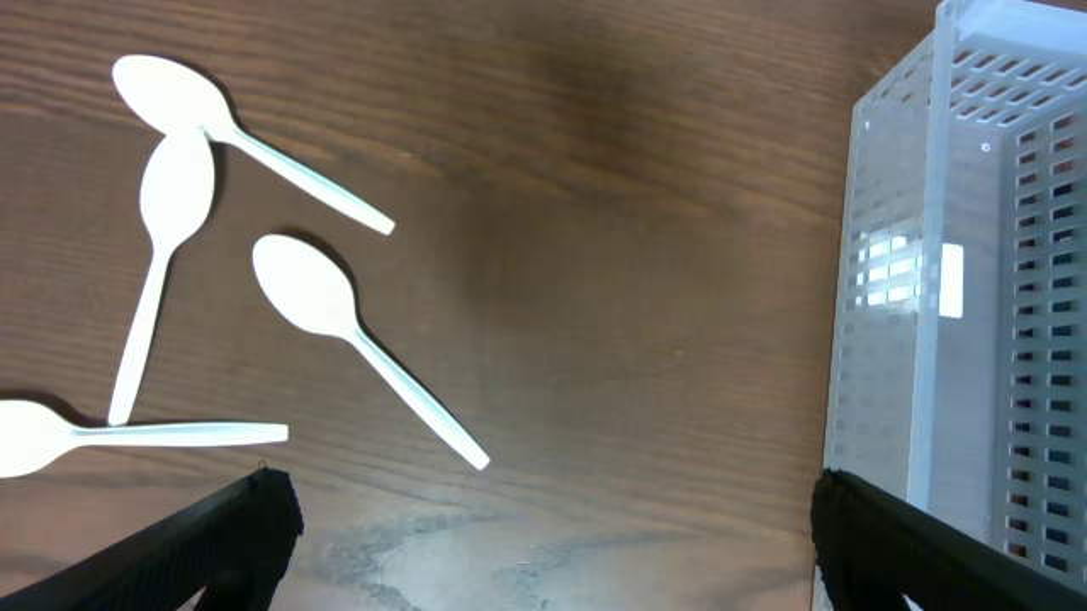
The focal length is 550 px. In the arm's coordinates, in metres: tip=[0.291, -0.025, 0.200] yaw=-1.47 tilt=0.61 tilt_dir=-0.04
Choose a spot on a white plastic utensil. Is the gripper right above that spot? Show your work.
White plastic utensil: at (39, 435)
Where the gripper would land: (507, 423)
Offset right in the image: about -0.238 m
Offset up in the image: about -0.006 m
Image right, in the arm's axes = (cos(yaw), sin(yaw)) = (cos(-1.47), sin(-1.47)) = (0.101, -0.995)
Image up, in the arm's axes = (-sin(yaw), cos(yaw)) = (0.995, 0.101)
Move = offset right * image right + offset up * image up = -0.238 * (0.101, -0.995) + (-0.006) * (0.995, 0.101) = (-0.030, 0.236) m
Target = tip + move = (0.291, -0.025) + (-0.030, 0.236) = (0.261, 0.211) m
Distance to move = sqrt((-0.030)^2 + 0.236^2) = 0.238 m
Lined up (within 0.02 m)? 0.238 >= 0.02, so no
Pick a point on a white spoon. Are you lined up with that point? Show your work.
White spoon: at (303, 280)
Where the gripper would land: (507, 423)
Offset right in the image: about -0.113 m
Offset up in the image: about 0.077 m
Image right, in the arm's axes = (cos(yaw), sin(yaw)) = (cos(-1.47), sin(-1.47)) = (0.101, -0.995)
Image up, in the arm's axes = (-sin(yaw), cos(yaw)) = (0.995, 0.101)
Move = offset right * image right + offset up * image up = -0.113 * (0.101, -0.995) + 0.077 * (0.995, 0.101) = (0.065, 0.120) m
Target = tip + move = (0.291, -0.025) + (0.065, 0.120) = (0.356, 0.095) m
Distance to move = sqrt(0.065^2 + 0.120^2) = 0.136 m
Lined up (within 0.02 m)? 0.136 >= 0.02, so no
